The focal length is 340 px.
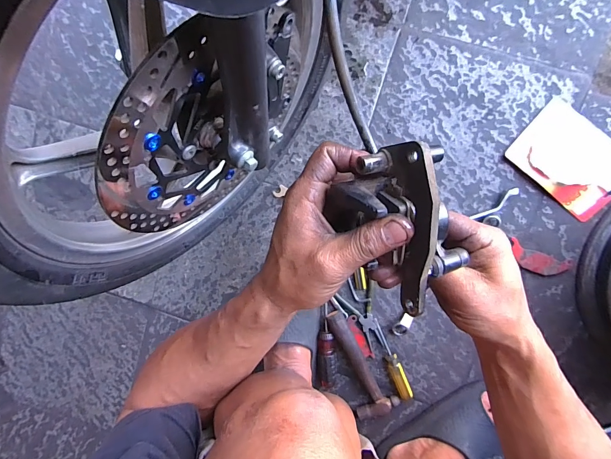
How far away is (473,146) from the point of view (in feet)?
1.831

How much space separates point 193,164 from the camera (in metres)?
0.348

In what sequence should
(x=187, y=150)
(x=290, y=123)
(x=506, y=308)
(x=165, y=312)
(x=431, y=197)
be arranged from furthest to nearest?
(x=165, y=312) > (x=290, y=123) > (x=187, y=150) > (x=506, y=308) > (x=431, y=197)

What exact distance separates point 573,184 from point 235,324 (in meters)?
0.561

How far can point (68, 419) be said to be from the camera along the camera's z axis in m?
0.705

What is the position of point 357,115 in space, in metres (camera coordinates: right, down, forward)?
(0.039, -0.085, 0.258)

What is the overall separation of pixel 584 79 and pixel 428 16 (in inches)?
10.01

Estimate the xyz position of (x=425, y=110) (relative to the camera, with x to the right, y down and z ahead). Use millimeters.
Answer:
(195, -192, 561)

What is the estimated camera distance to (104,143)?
0.800ft

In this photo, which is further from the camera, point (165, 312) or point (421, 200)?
point (165, 312)

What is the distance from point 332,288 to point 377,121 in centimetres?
41.2

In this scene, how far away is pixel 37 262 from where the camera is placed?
287 millimetres

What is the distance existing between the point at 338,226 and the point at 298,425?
138 millimetres

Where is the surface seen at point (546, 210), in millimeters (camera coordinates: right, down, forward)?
(388, -31, 557)

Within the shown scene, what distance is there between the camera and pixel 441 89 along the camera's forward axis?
1.815 feet

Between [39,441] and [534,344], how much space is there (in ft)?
3.104

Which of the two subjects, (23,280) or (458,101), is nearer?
(23,280)

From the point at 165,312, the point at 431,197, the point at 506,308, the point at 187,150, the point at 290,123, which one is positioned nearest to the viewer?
the point at 431,197

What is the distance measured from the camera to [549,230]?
560mm

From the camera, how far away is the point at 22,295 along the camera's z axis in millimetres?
288

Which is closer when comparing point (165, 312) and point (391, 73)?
point (391, 73)

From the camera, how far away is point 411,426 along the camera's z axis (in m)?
0.618

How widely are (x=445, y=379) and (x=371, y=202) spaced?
53.0 cm
